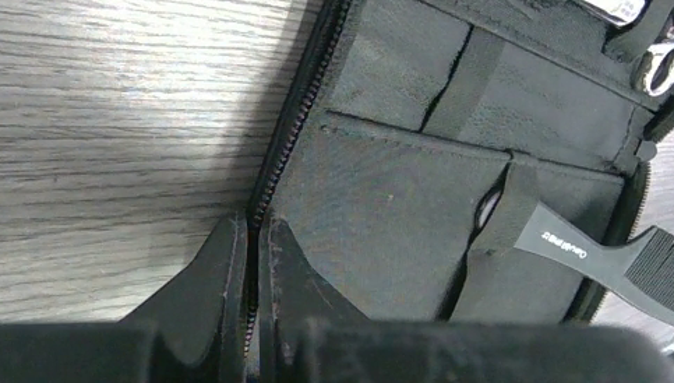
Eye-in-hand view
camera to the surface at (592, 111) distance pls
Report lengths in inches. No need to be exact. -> Approximately 9 inches
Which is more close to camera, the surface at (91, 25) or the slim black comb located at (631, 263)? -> The surface at (91, 25)
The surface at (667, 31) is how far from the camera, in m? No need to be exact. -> Approximately 0.24 metres
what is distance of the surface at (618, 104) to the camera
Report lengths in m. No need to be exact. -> Approximately 0.24 metres
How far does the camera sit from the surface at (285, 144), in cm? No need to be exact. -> Approximately 14 centimetres
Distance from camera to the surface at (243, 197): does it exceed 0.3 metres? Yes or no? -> No
